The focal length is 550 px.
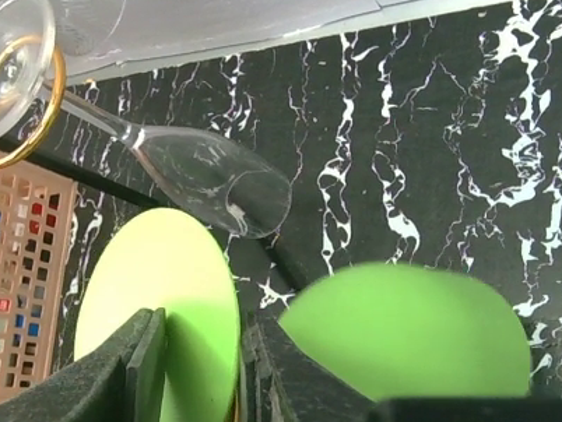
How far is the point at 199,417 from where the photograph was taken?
0.127m

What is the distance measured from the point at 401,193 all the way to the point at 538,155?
0.095 meters

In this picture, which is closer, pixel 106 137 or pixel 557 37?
pixel 557 37

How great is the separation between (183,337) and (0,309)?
18.86 inches

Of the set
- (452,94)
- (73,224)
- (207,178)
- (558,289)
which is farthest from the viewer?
(73,224)

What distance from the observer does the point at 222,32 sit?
56.9 centimetres

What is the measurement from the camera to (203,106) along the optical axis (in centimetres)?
56.5

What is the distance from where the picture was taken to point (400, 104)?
45.6cm

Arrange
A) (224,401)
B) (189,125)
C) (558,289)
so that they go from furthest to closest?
(189,125) > (558,289) > (224,401)

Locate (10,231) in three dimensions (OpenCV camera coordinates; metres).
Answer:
(-0.283, 0.020, 0.550)

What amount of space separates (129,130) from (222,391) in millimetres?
193

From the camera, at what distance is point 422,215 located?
1.379 ft

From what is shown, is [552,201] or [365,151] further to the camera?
[365,151]

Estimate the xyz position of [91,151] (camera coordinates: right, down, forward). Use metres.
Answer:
(-0.223, -0.070, 0.636)

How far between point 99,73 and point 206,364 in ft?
2.006

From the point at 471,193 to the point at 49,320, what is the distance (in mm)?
449

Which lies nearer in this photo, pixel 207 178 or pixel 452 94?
pixel 207 178

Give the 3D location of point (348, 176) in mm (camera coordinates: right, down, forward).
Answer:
(54, -27, 460)

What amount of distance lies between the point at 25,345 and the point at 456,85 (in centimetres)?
48.1

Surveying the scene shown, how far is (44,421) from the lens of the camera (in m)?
0.066

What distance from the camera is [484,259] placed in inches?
15.37

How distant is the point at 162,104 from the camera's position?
0.597 meters

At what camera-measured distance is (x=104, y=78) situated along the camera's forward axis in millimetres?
663
